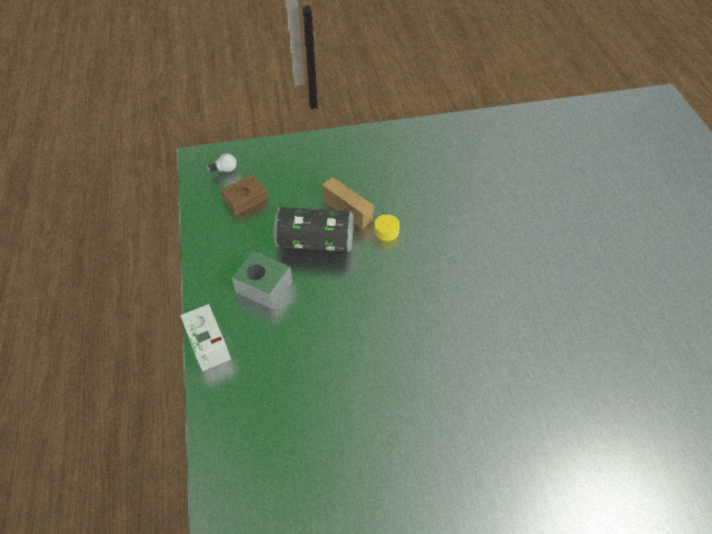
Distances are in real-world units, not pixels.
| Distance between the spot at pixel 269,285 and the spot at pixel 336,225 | 14.1 centimetres |
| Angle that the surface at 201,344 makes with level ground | 0° |
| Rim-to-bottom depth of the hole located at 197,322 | 0.7 centimetres |
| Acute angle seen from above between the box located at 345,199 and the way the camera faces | 47° |
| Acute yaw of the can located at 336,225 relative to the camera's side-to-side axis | 4° |
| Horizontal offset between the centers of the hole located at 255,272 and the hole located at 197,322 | 11.7 centimetres |
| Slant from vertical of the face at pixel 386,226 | 89° |
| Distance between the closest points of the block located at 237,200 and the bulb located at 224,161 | 4.0 centimetres |
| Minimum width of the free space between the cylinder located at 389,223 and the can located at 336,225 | 3.5 centimetres |
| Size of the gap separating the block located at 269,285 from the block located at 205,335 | 5.6 centimetres |
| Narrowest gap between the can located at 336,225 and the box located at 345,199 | 1.2 centimetres |
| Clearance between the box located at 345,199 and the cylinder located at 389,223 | 1.2 centimetres |
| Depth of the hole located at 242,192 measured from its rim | 0.7 centimetres |
